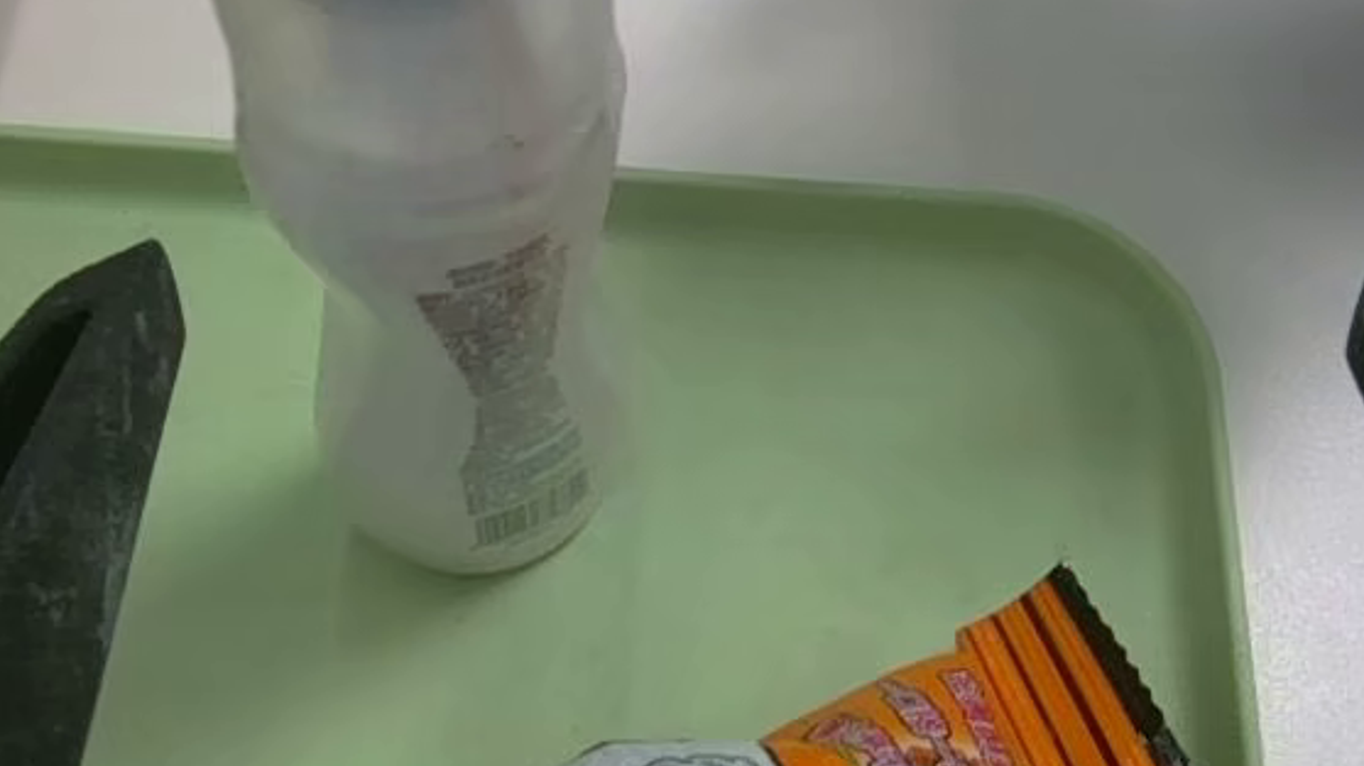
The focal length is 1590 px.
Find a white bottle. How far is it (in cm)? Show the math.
Pixel: (444, 204)
Edges: (236, 103), (622, 94)
Size in the image = √((622 - 236)² + (103 - 94)²) = 386 px
True size ≈ 4.0 cm
Distance = focal length × true size / size in the image = 1590 × 4.0 / 386 = 16.5 cm
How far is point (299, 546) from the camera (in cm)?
25.9
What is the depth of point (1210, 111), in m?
0.309
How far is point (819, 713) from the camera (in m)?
0.226
